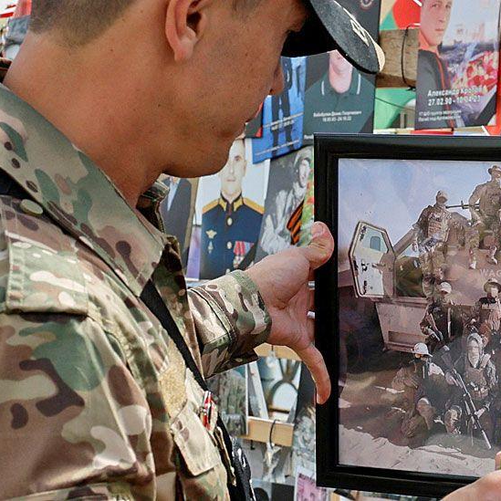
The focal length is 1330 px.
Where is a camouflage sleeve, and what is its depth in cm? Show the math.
Location: (228, 321)
Opposite edges: (225, 370), (231, 273)
Size in the image = √((231 - 225)² + (370 - 273)²) = 97 px
Real size ≈ 10.0 cm
Depth = focal length × real size / size in the image = 1330 × 10.0 / 97 = 137.1 cm
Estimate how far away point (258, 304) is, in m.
1.398
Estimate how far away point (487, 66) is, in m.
1.607
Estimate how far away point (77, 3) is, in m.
1.069
